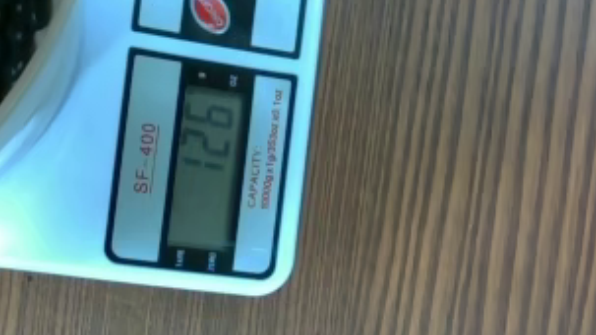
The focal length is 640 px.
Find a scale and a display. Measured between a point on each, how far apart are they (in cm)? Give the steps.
Scale: at (150, 196), depth ≈ 20.2 cm
Display: at (207, 190), depth ≈ 20.5 cm
Gap in the image plane ≈ 1.8 cm
Depth gap = 20.5 − 20.2 = 0.3 cm
Distance = √(gap in the image plane² + depth gap²) = √(1.8² + 0.3²) = 1.8 cm
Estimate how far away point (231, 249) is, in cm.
20.6
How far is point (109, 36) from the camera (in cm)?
19.8
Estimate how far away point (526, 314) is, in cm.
22.8
